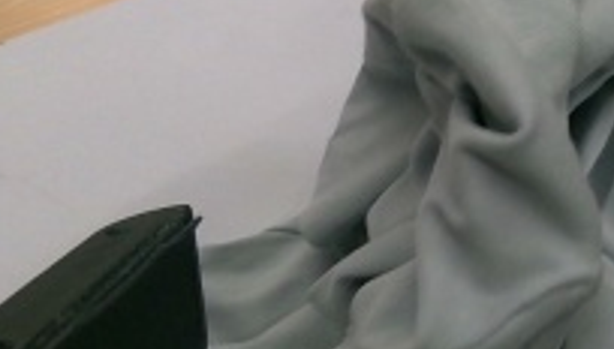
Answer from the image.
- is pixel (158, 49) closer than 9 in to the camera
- No
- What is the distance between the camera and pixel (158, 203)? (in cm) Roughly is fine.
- Approximately 32 cm
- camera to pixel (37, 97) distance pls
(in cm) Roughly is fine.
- Approximately 37 cm
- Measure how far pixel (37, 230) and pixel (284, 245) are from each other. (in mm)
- Approximately 111 mm
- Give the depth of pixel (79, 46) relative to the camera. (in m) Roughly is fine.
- Approximately 0.40 m
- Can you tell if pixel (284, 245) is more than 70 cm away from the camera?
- No
